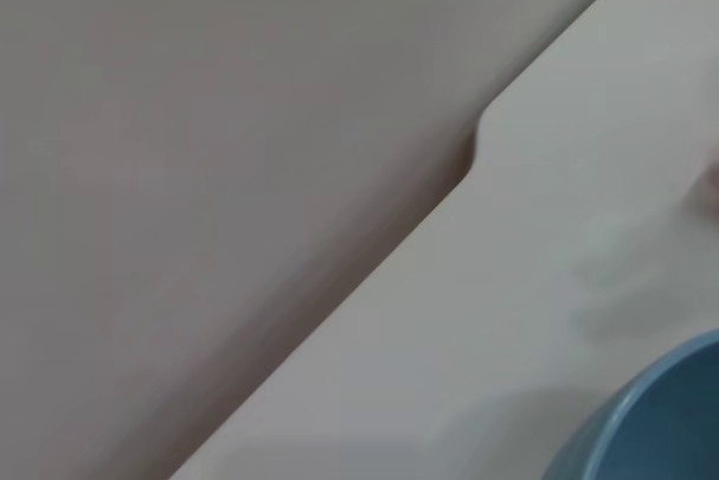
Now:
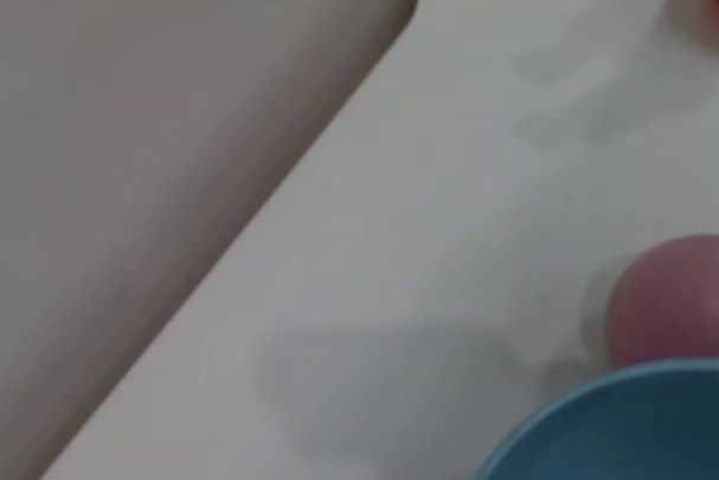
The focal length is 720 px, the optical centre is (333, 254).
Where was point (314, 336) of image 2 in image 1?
[364, 446]
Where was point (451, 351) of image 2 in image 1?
[493, 476]
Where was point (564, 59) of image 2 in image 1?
[602, 224]
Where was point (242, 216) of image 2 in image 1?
[297, 327]
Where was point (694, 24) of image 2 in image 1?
[718, 207]
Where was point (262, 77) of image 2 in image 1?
[336, 208]
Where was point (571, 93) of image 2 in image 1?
[608, 254]
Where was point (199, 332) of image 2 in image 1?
[256, 431]
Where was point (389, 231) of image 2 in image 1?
[438, 357]
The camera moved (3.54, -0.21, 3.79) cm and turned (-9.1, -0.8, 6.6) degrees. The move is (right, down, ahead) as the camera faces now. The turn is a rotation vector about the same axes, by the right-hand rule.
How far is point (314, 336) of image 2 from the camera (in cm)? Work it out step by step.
In image 1: (364, 446)
Lens distortion: small
Without the rotation = (364, 446) rotated by (9.1, 0.8, -6.6) degrees = (388, 323)
Parallax in x = 388 − 314 = 74 px
Pixels from centre = 388 − 333 = 55 px
Depth = (focal length × move right − pixels from centre × move ahead) ÷ parallax = (720 × 3.54 − 55 × 3.79) ÷ 74 = (2548.8 − 208.45) ÷ 74 = 2340.35 ÷ 74 = 31.6 cm
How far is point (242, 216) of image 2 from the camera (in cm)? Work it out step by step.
In image 1: (297, 327)
Lens distortion: small
Without the rotation = (297, 327) rotated by (9.1, 0.8, -6.6) degrees = (309, 216)
Parallax in x = 309 − 242 = 67 px
Pixels from centre = 309 − 333 = -24 px
Depth = (focal length × move right − pixels from centre × move ahead) ÷ parallax = (720 × 3.54 − (-24) × 3.79) ÷ 67 = (2548.8 − (-90.96)) ÷ 67 = 2639.76 ÷ 67 = 39.4 cm
